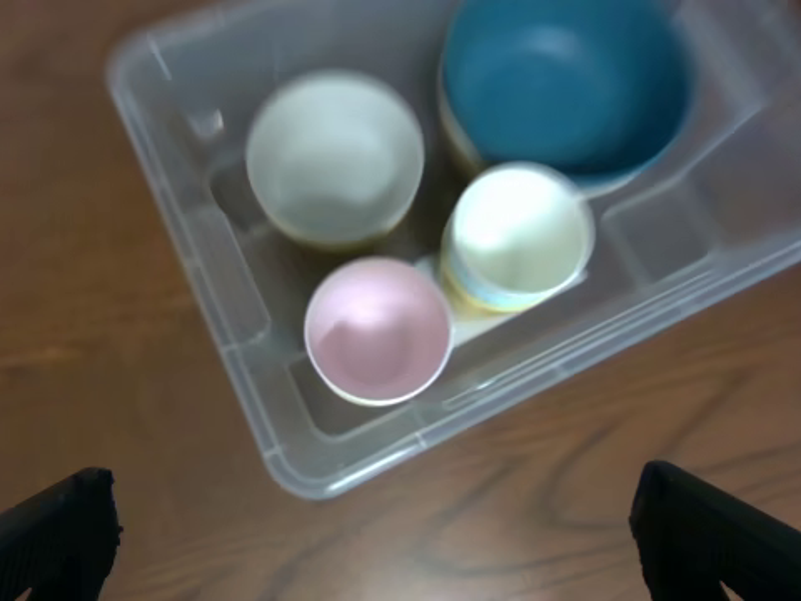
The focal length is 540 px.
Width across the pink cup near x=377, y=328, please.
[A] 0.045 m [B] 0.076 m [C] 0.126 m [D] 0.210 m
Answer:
[B]
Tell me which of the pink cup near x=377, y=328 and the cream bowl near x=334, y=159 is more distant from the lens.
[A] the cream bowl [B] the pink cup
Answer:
[A]
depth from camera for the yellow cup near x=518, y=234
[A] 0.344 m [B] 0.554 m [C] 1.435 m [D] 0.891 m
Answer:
[A]
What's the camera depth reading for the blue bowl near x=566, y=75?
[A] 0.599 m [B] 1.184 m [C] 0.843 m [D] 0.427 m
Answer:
[D]
